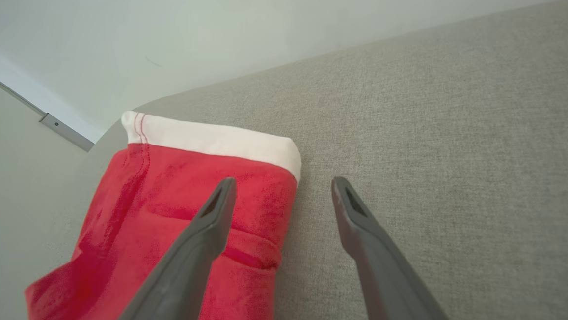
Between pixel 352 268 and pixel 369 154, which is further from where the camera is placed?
pixel 369 154

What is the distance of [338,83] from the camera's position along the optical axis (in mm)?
200

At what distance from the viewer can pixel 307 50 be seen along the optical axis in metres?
0.41

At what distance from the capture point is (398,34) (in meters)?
0.35

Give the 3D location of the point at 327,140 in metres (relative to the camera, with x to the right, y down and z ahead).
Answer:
(0.029, -0.013, 0.162)

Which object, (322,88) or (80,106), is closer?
(322,88)

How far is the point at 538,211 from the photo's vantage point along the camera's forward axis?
0.09 metres

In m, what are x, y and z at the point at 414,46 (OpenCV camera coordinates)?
(0.111, -0.096, 0.200)

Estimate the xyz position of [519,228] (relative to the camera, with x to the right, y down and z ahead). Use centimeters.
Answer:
(9.7, 2.8, 9.4)

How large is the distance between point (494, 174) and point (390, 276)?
0.298 feet

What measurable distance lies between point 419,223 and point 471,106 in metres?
0.08

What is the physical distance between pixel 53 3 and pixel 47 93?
1.282 feet

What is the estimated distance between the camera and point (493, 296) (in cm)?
8.5

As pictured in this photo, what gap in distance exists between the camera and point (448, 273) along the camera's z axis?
0.10 meters

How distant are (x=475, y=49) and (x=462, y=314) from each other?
0.18m

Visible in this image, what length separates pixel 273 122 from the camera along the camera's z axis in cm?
20.3

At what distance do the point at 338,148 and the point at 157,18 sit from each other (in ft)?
1.51

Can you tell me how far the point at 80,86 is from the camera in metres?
0.66

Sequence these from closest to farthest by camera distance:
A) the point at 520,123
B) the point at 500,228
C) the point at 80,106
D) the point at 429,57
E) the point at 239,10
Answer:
the point at 500,228
the point at 520,123
the point at 429,57
the point at 239,10
the point at 80,106

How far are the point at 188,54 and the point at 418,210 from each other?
505 mm

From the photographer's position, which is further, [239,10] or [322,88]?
[239,10]

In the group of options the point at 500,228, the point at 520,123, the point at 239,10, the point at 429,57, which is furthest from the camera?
the point at 239,10

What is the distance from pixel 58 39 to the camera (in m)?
0.54
